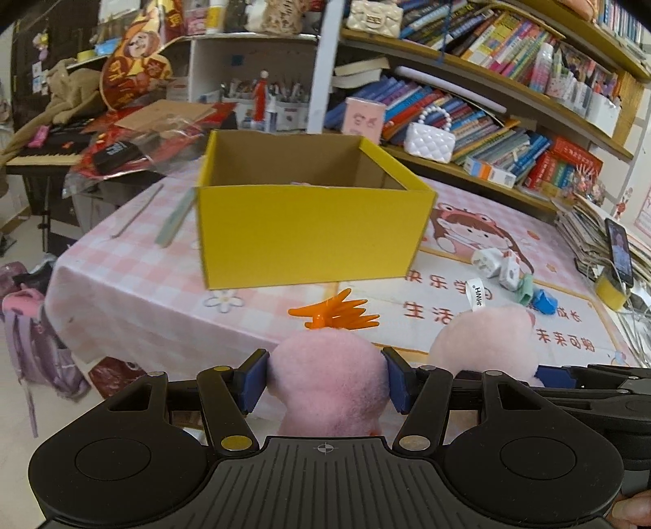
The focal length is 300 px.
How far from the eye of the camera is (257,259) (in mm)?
292

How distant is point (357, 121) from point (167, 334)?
524mm

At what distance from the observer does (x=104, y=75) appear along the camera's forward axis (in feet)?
1.846

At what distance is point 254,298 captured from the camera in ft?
1.001

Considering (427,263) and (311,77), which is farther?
(311,77)

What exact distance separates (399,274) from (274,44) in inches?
37.04

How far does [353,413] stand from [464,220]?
54.3 cm

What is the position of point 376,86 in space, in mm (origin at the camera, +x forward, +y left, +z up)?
(668, -126, 505)

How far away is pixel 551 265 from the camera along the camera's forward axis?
1.605 feet

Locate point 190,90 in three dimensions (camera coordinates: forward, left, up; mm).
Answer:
(718, 412, 572)

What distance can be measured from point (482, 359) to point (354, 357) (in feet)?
0.324

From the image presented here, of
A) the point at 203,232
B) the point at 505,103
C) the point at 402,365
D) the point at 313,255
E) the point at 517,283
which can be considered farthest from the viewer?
the point at 505,103

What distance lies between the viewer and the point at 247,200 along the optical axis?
248mm

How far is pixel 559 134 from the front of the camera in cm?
68.4

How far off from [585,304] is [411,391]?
1.793 feet

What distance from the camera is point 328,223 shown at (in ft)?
0.936

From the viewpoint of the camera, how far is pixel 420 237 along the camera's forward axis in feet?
1.091

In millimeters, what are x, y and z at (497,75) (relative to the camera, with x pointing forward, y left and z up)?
(517, -406, 489)

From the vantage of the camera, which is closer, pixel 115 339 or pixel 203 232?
pixel 203 232

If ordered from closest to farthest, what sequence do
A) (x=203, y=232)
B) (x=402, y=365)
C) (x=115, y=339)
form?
(x=402, y=365) < (x=203, y=232) < (x=115, y=339)

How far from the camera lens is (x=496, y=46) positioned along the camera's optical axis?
1.684 ft

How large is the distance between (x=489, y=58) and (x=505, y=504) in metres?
0.879

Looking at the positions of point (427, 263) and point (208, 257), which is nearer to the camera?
point (208, 257)
